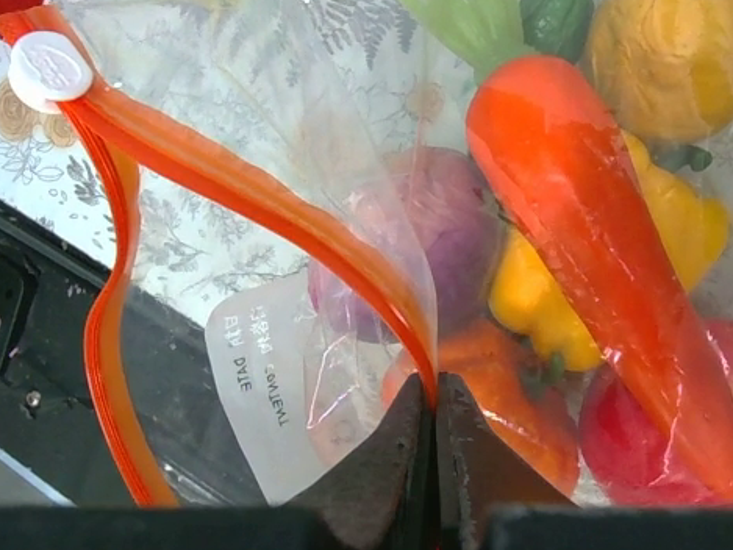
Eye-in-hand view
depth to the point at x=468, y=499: 78 millimeters
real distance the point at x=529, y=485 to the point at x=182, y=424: 326 millimeters
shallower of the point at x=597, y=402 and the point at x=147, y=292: the point at x=597, y=402
